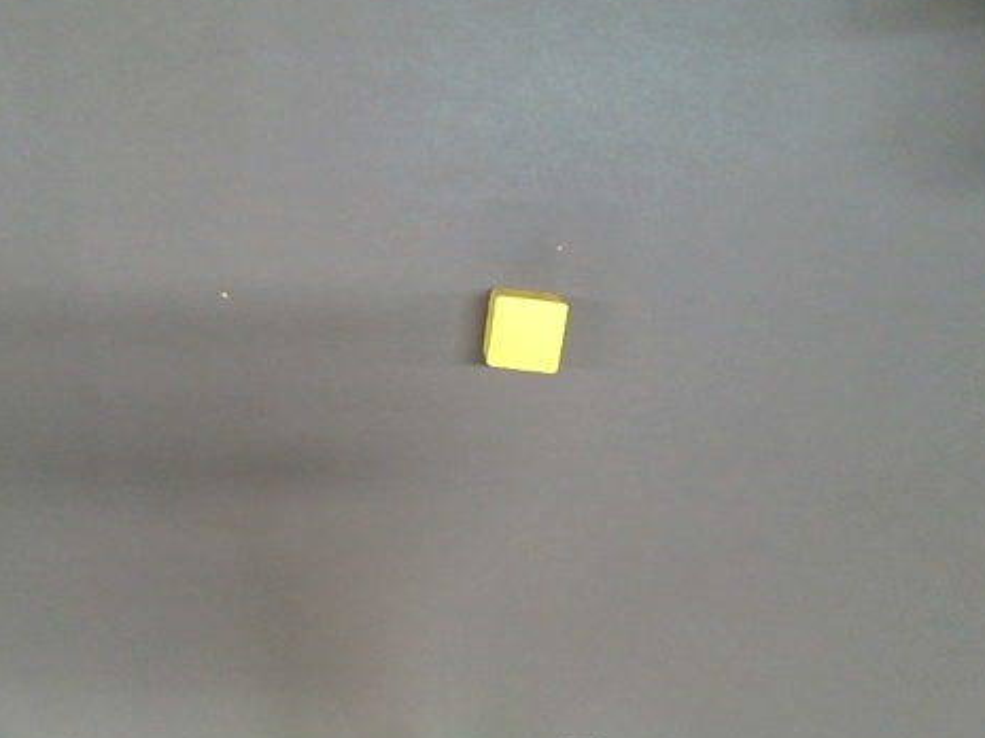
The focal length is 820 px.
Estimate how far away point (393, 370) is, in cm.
62.9
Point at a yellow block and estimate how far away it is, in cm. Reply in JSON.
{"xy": [527, 321], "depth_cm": 56.2}
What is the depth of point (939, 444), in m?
0.62
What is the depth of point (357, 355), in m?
0.63
